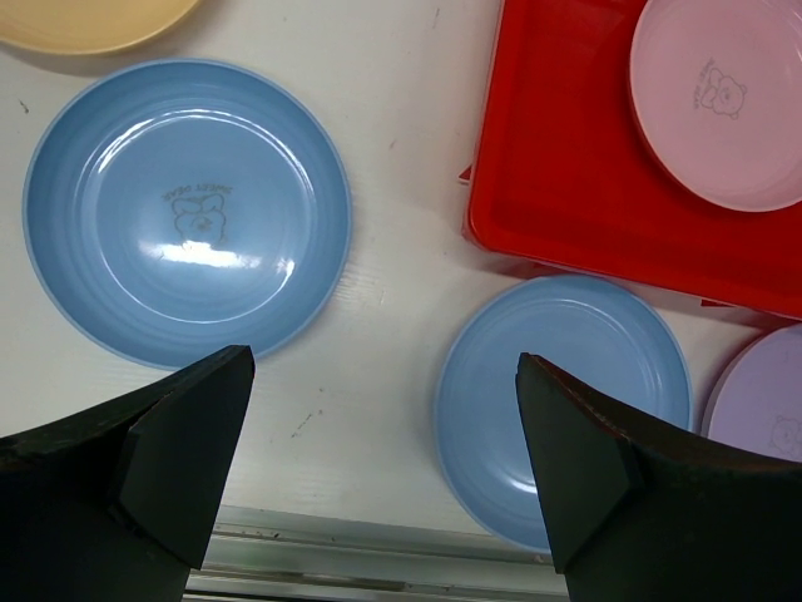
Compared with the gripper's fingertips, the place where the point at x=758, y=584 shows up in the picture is lower.
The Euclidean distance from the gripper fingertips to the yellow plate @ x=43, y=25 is 33.7 cm.
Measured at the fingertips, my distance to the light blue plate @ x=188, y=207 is 24.1 cm.
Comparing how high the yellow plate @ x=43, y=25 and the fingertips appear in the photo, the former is higher.
